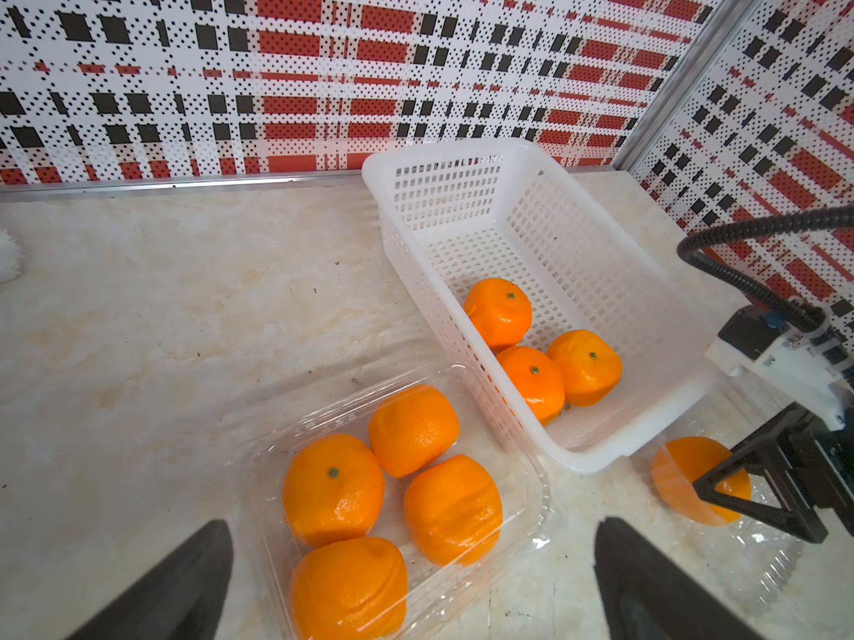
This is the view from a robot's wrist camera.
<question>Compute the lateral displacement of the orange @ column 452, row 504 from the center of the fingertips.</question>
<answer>30 millimetres to the right or so.</answer>
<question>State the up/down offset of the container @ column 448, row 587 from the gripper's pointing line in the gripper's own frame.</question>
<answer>A correction of 214 millimetres down.</answer>
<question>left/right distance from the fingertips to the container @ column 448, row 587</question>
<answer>Just about 29 millimetres to the right.</answer>
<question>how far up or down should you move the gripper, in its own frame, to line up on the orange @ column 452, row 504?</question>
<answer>Shift 143 millimetres down.</answer>
